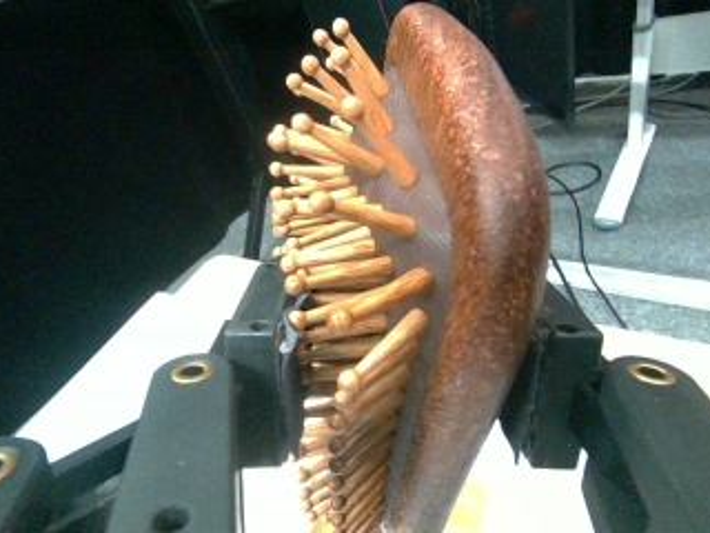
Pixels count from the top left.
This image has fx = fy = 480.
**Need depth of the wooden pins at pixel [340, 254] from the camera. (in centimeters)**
That's 9.4 cm.

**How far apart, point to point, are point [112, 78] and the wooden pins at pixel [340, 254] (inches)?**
Just about 52.7 in.

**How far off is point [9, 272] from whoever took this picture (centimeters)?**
Point [9, 272] sits about 108.1 cm away.

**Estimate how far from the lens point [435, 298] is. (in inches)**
3.1 in from the camera.

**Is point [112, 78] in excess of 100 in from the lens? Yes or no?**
no

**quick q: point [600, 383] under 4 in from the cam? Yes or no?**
yes

